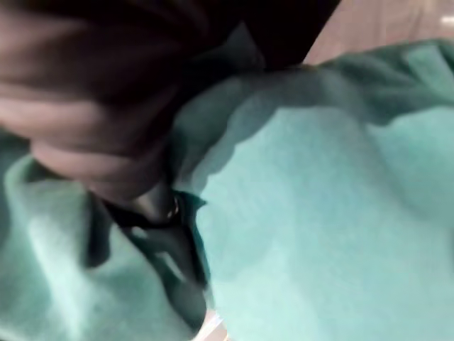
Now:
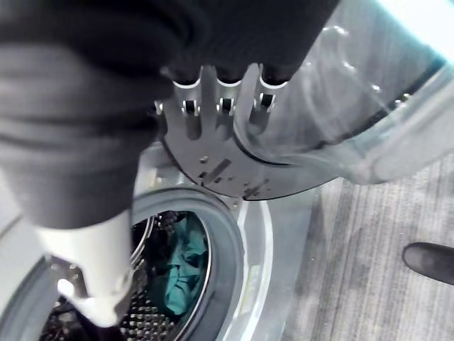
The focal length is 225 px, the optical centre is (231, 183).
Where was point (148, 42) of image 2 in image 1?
on the gripper
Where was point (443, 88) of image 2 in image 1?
out of view
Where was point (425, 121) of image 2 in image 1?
out of view
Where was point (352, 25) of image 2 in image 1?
moved
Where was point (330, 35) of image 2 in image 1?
moved
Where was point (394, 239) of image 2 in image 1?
moved
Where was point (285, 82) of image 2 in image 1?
moved
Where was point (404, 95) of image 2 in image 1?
out of view
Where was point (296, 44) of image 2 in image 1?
on the gripper
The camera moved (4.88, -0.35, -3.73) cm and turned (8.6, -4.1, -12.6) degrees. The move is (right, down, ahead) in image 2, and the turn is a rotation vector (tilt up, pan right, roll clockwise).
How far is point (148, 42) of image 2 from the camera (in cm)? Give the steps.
Match in image 1: it moves with the camera, so can't triangulate
Depth by eye ~ 7.7 cm
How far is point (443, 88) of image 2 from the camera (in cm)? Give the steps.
Match in image 1: out of view, so can't triangulate
Depth by eye ~ 4.5 cm
